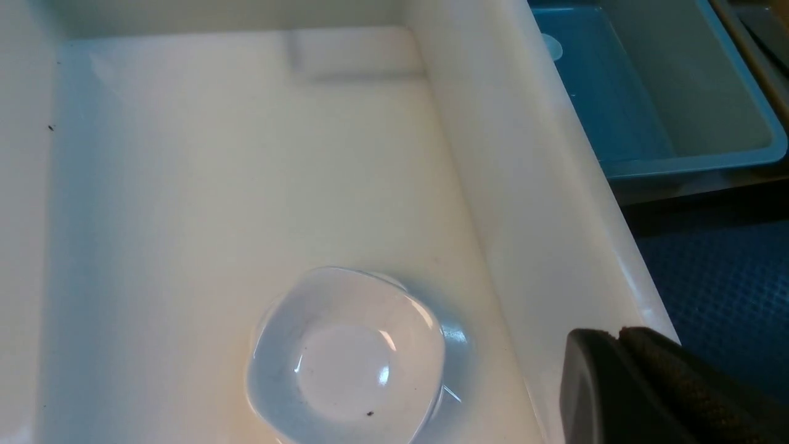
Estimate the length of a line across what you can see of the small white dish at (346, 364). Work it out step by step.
Real size ≈ 13.4 cm
Edge pixels: (254, 348), (442, 369)
Apparent size = √((442 - 254)² + (369 - 348)²) = 189 px
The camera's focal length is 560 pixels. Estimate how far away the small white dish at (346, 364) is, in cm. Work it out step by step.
Depth = focal length · real size / apparent size = 560 · 13.4 / 189 = 39.7 cm
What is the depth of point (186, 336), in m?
0.40
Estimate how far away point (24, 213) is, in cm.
39.3
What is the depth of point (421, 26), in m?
0.54
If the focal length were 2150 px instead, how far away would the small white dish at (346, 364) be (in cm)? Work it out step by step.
Depth = focal length · real size / apparent size = 2150 · 13.4 / 189 = 152.4 cm
